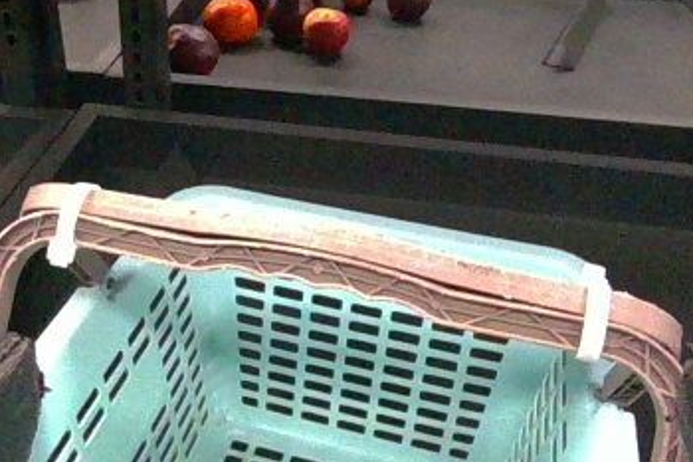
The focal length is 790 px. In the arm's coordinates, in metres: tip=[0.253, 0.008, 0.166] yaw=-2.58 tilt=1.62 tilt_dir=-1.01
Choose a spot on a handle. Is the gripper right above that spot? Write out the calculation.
Handle: pixel (343, 252)
Spot straight below the gripper: below the image
Gap right in the image: about 0.017 m
Gap up in the image: about 0.172 m
Image right, in the arm's axes = (cos(yaw), sin(yaw)) = (cos(-2.58), sin(-2.58)) = (-0.846, -0.533)
Image up, in the arm's axes = (-sin(yaw), cos(yaw)) = (0.533, -0.846)
Move = gap right * image right + gap up * image up = 0.017 * (-0.846, -0.533) + 0.172 * (0.533, -0.846) = (0.077, -0.155) m
New position = tip + move = (0.253, 0.008) + (0.077, -0.155) = (0.330, -0.147) m
Length of the move = sqrt(0.077^2 + (-0.155)^2) = 0.173 m
Lined up (within 0.02 m)? 0.173 >= 0.02, so no
